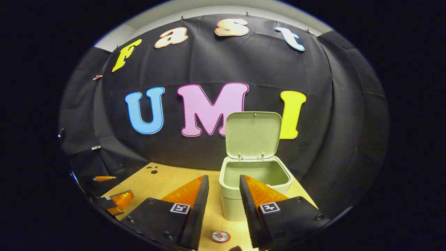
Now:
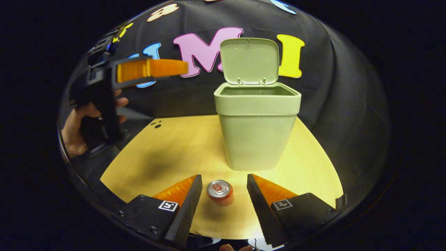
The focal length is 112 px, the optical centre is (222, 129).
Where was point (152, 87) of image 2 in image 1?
[151, 136]
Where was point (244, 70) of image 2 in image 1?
[246, 145]
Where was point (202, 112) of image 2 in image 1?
[200, 167]
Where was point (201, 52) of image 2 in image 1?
[204, 111]
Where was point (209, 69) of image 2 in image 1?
[210, 132]
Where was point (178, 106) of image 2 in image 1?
[175, 158]
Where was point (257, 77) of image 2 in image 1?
[256, 152]
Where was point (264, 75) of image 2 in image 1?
[263, 150]
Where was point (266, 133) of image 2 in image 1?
hidden
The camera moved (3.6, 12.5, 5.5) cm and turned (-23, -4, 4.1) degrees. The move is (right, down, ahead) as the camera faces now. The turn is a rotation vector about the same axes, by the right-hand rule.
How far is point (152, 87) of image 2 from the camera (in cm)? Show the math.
In image 1: (151, 136)
Lens distortion: too large to triangulate
Estimated depth ≈ 55.3 cm
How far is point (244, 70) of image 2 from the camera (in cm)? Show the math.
In image 1: (246, 145)
Lens distortion: too large to triangulate
Estimated depth ≈ 31.7 cm
